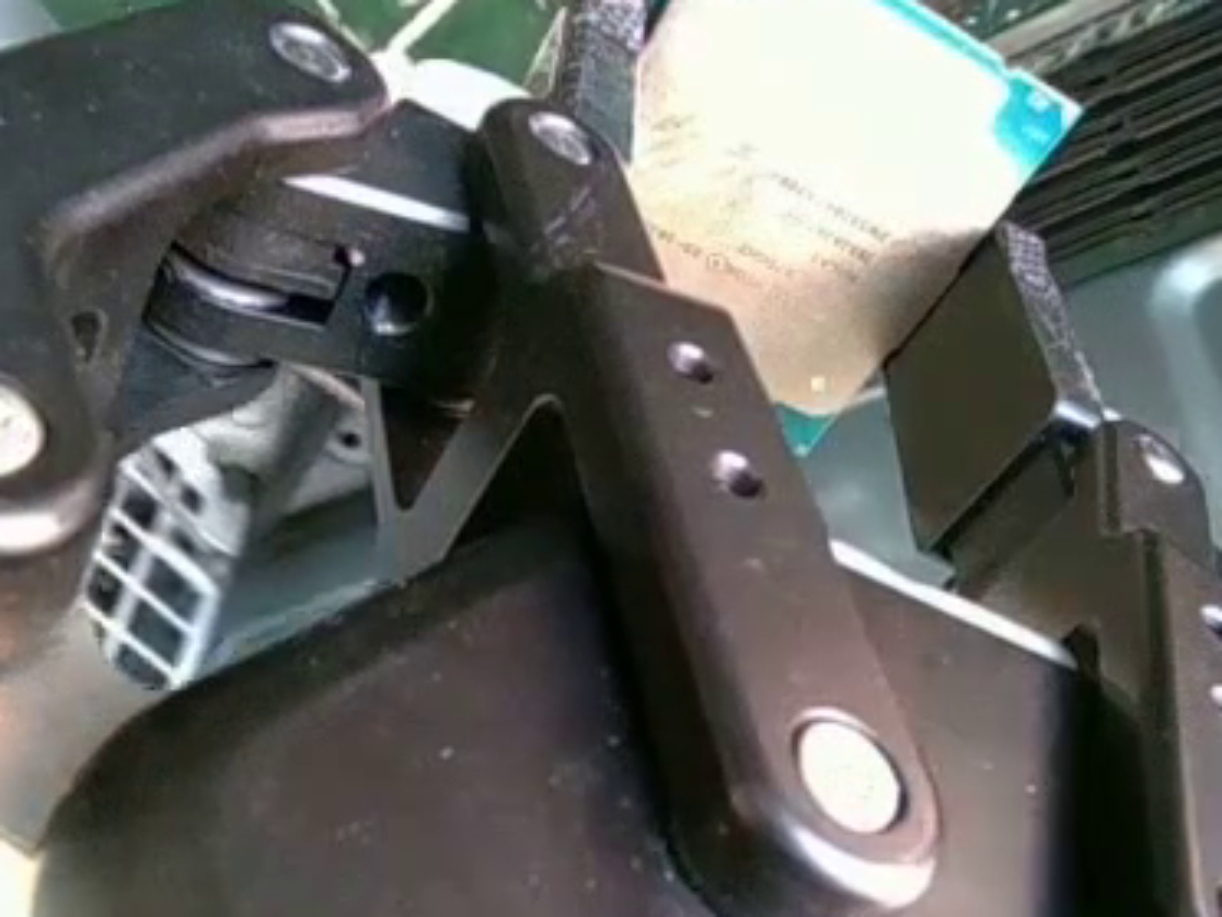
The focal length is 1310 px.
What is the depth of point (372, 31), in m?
0.232
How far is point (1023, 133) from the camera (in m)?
0.131
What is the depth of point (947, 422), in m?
0.132
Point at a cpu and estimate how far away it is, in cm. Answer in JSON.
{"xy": [852, 110], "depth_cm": 12.8}
